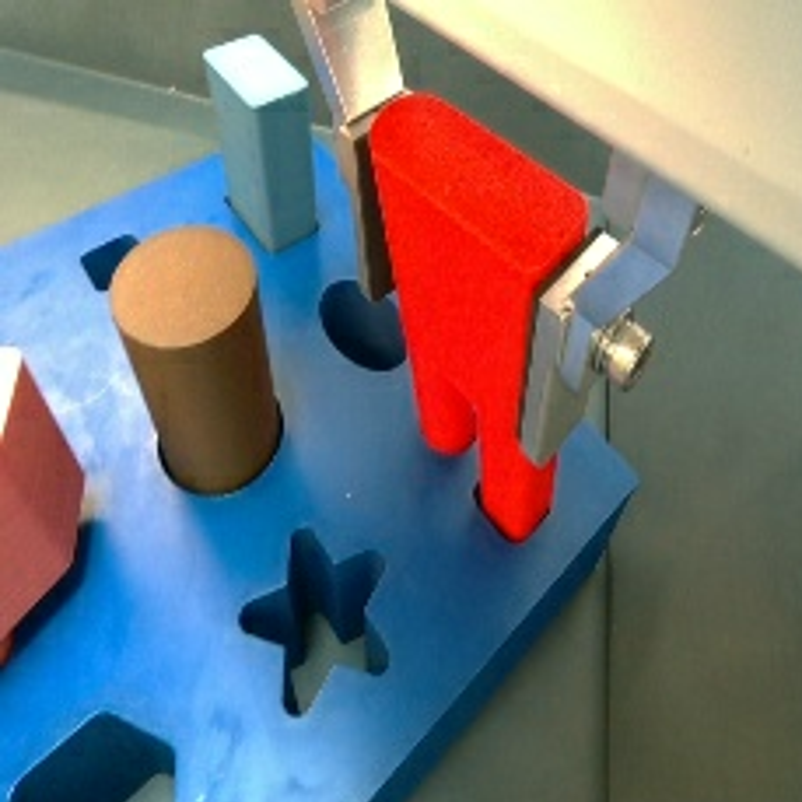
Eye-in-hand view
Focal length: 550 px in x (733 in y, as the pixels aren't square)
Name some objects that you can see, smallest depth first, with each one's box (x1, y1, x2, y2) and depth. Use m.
1. brown cylinder: [112, 228, 280, 494], 0.152 m
2. light blue rectangular block: [203, 35, 315, 252], 0.208 m

